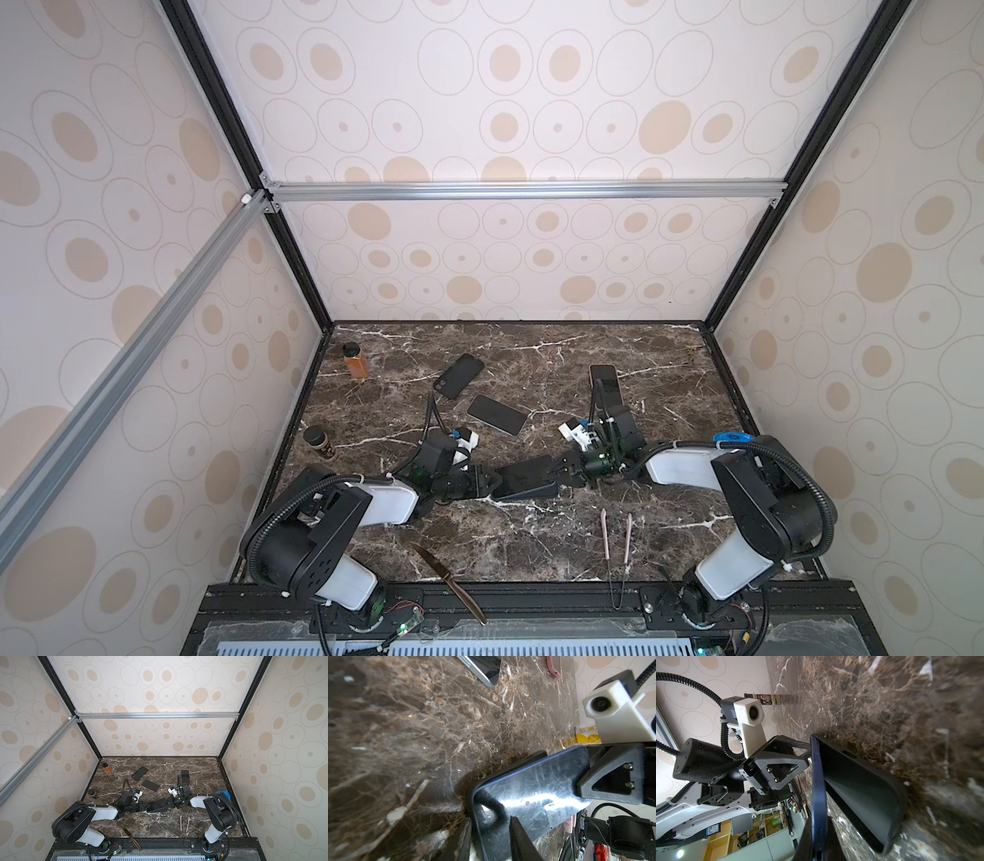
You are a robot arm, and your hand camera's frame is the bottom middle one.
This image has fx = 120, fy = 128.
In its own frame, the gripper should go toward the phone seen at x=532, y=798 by 4 centimeters right and 0 centimeters up.
